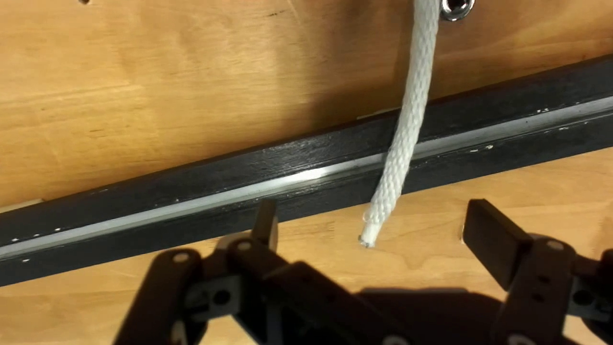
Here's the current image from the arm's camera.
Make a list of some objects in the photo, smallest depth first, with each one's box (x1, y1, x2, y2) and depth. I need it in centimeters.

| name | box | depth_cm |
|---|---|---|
| white braided rope | [360, 0, 440, 247] | 24.3 |
| black metal rail | [0, 56, 613, 285] | 26.3 |

